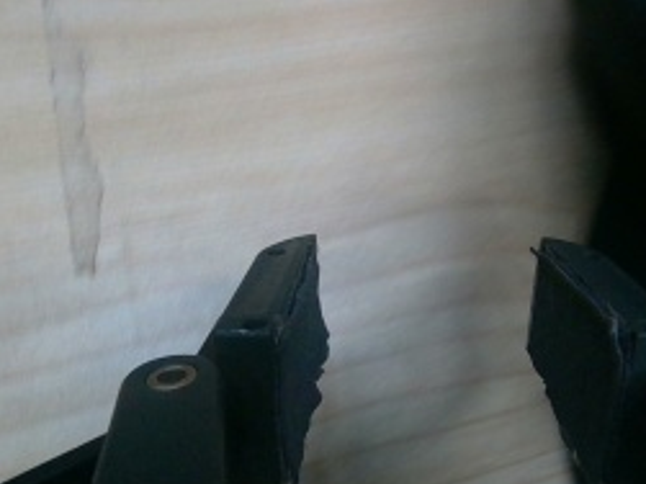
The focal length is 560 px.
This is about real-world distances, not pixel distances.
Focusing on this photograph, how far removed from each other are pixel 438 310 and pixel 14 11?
0.497 feet

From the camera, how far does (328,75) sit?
0.526 feet

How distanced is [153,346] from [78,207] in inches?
1.66

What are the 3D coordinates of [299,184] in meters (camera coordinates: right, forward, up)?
(-0.005, 0.144, 0.015)

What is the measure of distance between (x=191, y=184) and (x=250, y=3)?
0.215 feet

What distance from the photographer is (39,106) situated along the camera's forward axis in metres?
0.158

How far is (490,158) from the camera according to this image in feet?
0.478

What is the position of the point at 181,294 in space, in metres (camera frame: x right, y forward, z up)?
(-0.032, 0.132, -0.012)

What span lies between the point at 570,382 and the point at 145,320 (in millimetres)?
91

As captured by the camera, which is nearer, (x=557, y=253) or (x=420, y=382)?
(x=557, y=253)

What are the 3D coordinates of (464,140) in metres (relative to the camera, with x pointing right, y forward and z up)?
(0.038, 0.149, 0.027)

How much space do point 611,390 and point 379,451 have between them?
0.187ft

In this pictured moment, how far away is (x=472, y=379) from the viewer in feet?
0.394

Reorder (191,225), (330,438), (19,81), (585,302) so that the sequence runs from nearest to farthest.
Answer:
1. (585,302)
2. (330,438)
3. (191,225)
4. (19,81)

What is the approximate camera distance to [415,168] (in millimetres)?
145

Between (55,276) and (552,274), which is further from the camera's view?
(55,276)

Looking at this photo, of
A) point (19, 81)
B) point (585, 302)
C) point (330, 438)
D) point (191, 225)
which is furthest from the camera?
point (19, 81)

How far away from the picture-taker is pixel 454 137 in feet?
0.489

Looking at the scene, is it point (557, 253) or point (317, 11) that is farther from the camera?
point (317, 11)

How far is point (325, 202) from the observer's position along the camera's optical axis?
14.1 cm

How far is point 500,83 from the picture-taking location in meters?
0.157

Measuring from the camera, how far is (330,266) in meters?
0.133
